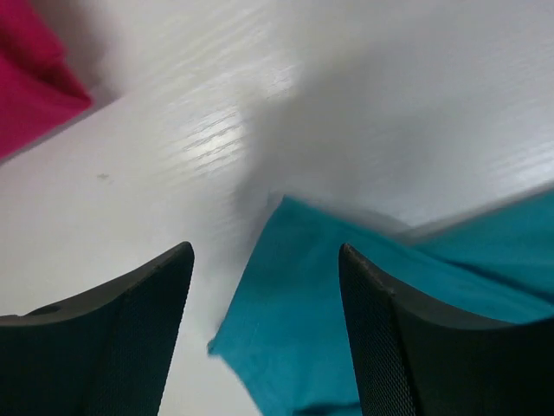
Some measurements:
how far is the spot at pixel (283, 283) from the spot at pixel (277, 65) in real life

approx. 11.5 centimeters

Would the spot at pixel (45, 171) be more than 40 centimeters from the camera in this shot? Return a boolean.

false

Report the depth value at the spot at pixel (522, 23).

approx. 13.6 centimeters

Depth check: which is nearer the camera, the spot at pixel (238, 398) or the spot at pixel (277, 65)?

the spot at pixel (277, 65)

Distance between the spot at pixel (522, 23) and the spot at pixel (238, 398) please

approx. 26.1 centimeters

Estimate how far from the lens the spot at pixel (168, 252) is.

approx. 13.1 centimeters

